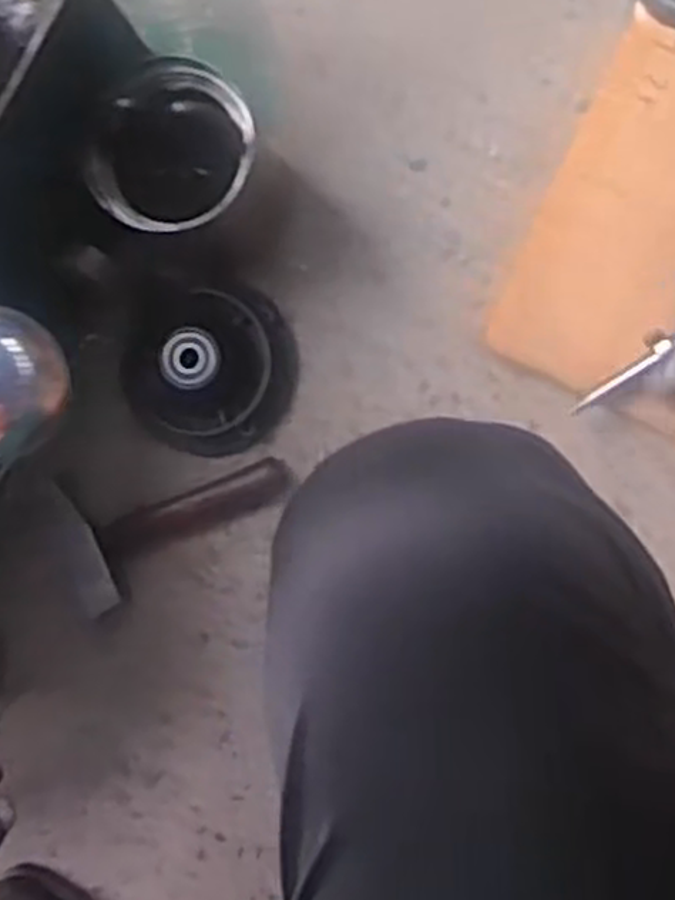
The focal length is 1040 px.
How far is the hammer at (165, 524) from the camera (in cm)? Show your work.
Opposite edges: (42, 508), (293, 483)
Real size across the view ≈ 21.1 cm
Size in the image = √((293 - 42)² + (508 - 483)²) = 252 px
Depth = focal length × real size / size in the image = 1040 × 21.1 / 252 = 87.1 cm
